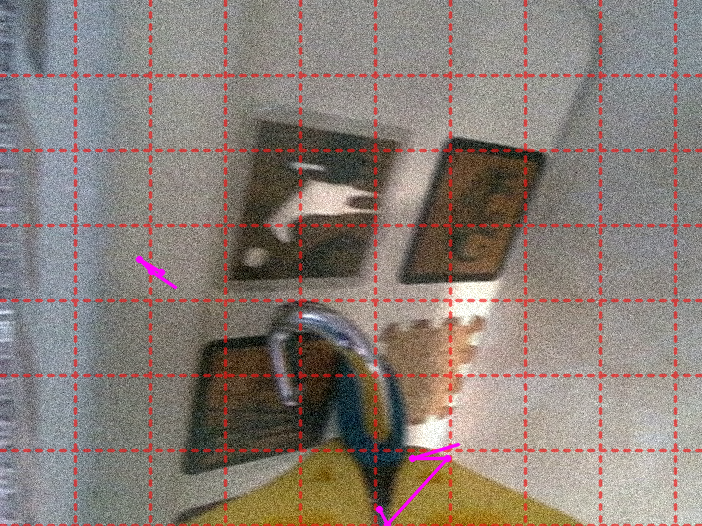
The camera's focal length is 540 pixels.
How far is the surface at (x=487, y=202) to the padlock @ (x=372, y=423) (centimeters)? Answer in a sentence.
I get 4.5 centimeters.
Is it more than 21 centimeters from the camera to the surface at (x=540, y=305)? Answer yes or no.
no
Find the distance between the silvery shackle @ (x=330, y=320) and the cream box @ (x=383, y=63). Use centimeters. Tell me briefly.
About 3.7 centimeters, straight-line.
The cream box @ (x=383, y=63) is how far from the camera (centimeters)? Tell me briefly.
Depth: 7.2 centimeters.
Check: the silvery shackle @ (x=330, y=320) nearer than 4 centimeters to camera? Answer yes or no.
no
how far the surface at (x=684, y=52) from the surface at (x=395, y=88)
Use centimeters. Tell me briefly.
5.2 centimeters or so.
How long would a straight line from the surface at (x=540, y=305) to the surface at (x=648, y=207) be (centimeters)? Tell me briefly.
Approximately 2.9 centimeters.
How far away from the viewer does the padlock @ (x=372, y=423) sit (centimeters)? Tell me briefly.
8.5 centimeters.
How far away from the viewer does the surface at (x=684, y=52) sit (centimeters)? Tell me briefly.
Around 8.8 centimeters.
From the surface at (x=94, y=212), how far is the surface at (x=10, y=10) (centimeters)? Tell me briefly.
Around 50.8 centimeters, point to point.
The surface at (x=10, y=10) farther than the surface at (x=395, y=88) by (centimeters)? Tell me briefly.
38.0 centimeters.
